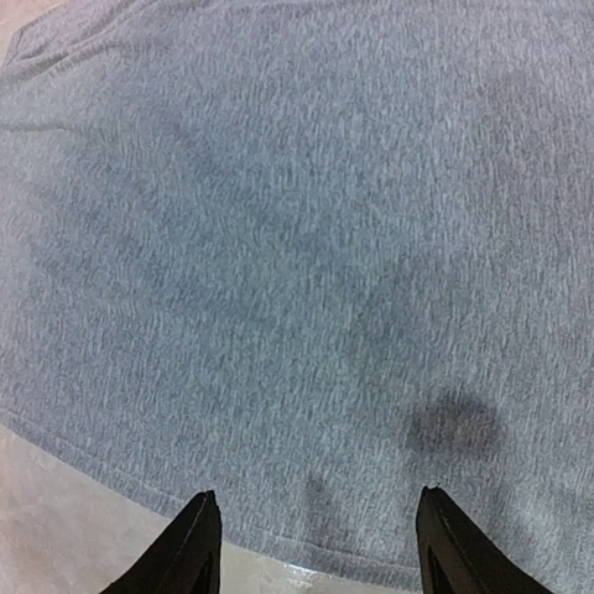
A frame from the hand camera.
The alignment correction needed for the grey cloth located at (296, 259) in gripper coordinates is 8 mm left and 22 mm up.
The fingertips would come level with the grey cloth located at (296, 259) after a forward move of 118 mm.
